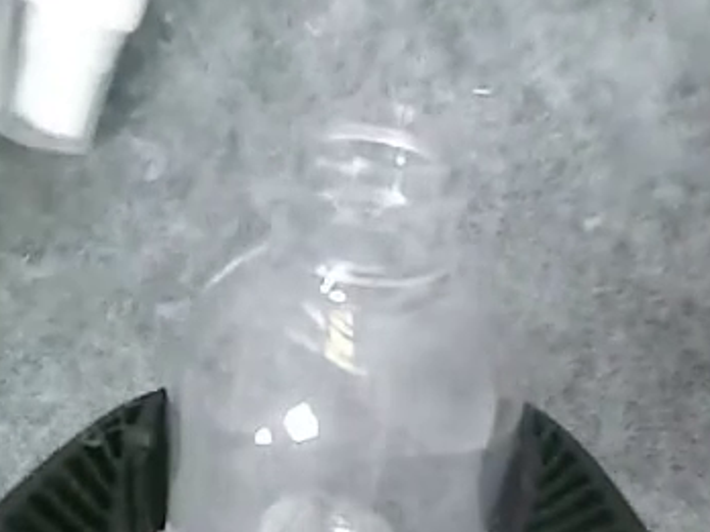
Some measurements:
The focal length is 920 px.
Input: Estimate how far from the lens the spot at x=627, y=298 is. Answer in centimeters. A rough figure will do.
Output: 20
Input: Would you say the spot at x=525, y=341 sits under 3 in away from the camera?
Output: No.
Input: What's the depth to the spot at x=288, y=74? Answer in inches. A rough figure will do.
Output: 7
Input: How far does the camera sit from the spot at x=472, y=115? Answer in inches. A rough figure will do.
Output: 8
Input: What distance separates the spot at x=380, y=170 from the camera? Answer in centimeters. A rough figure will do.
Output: 19
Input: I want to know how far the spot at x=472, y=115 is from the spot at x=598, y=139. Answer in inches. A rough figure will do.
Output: 1
